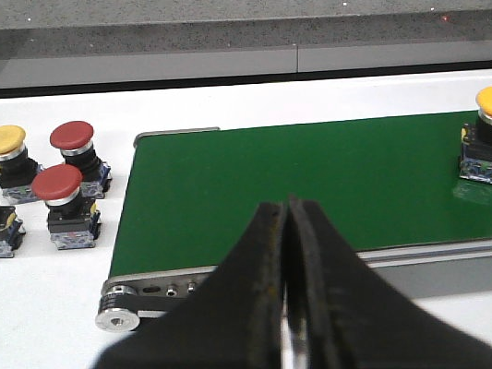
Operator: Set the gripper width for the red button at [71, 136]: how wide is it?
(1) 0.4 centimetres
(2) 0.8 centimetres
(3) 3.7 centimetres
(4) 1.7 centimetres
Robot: (3)
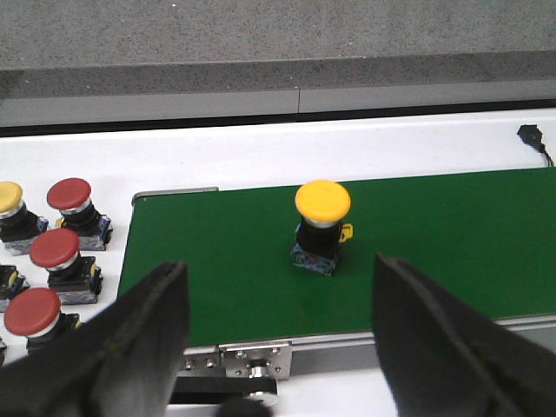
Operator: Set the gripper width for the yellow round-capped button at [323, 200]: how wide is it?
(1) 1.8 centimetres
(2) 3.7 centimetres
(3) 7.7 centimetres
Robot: (2)
